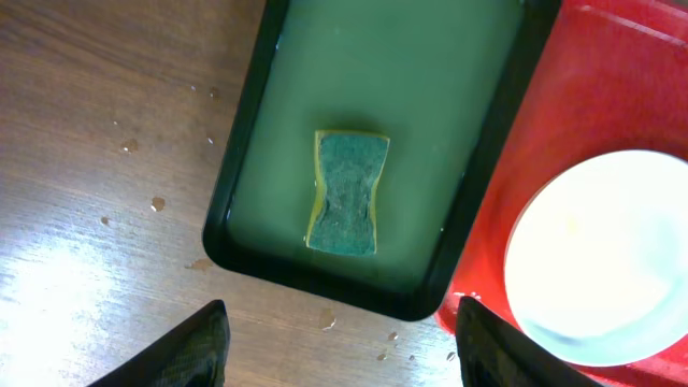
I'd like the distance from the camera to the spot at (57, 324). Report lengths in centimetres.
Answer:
Maybe 30.0 cm.
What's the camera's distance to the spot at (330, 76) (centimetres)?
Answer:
27.0 cm.
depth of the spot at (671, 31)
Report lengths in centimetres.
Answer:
27.4 cm, roughly.
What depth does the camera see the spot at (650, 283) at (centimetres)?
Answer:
Close to 30.9 cm.
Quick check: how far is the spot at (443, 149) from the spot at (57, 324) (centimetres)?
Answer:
approx 36.2 cm
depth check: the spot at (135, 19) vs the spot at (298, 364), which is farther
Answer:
That would be the spot at (298, 364).
